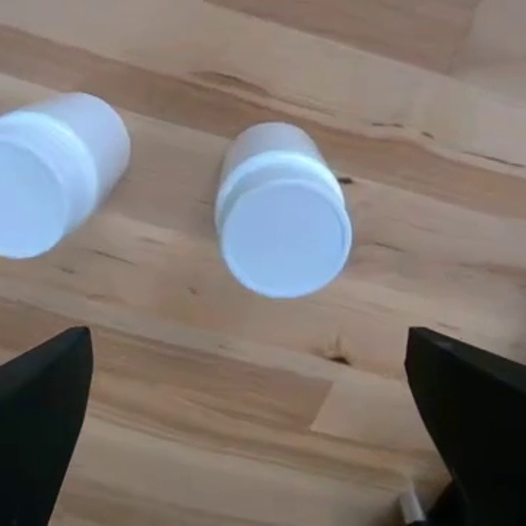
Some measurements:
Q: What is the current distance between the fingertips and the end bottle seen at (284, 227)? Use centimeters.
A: It measures 3.4 cm.
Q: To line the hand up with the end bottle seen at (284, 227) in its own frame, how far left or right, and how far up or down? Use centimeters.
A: Move the gripper 0.9 cm right and 2.0 cm up.
